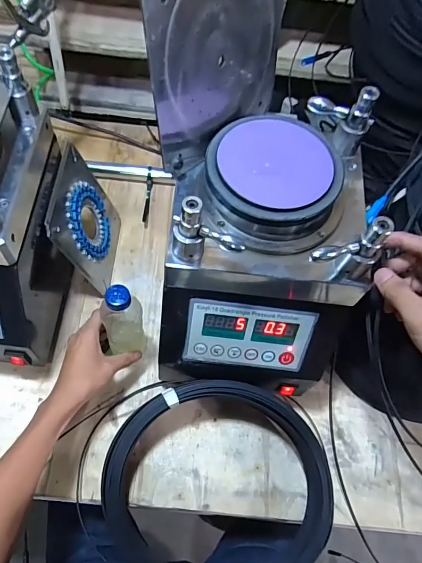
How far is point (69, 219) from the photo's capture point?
557 millimetres

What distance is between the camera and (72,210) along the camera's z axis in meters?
0.564

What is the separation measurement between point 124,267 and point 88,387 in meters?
0.276

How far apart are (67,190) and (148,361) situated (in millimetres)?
281

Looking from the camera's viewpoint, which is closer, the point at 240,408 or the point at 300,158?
the point at 300,158

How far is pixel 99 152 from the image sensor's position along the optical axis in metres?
0.819

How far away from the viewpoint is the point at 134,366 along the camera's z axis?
1.871 feet

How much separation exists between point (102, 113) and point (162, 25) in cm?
67.7

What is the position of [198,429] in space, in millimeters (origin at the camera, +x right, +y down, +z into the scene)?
(-20, 232, 531)

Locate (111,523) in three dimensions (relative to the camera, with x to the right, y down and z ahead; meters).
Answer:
(-0.132, 0.322, 0.415)

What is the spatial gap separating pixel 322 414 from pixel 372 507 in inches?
5.96

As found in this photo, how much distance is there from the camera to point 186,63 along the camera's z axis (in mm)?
400

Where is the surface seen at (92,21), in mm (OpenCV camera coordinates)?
(-240, -477, 835)

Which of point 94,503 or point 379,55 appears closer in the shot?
point 94,503

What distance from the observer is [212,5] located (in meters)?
0.395

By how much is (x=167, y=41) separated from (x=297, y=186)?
178 millimetres

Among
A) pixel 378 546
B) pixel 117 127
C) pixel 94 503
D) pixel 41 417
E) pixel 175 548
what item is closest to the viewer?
pixel 41 417

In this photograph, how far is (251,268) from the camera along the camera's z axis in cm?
41.3

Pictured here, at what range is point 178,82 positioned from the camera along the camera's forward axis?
1.316 feet

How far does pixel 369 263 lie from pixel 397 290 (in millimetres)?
43

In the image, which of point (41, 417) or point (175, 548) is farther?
point (175, 548)

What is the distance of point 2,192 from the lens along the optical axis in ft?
1.395

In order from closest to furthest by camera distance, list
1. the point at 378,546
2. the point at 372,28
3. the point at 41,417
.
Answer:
the point at 41,417 → the point at 372,28 → the point at 378,546
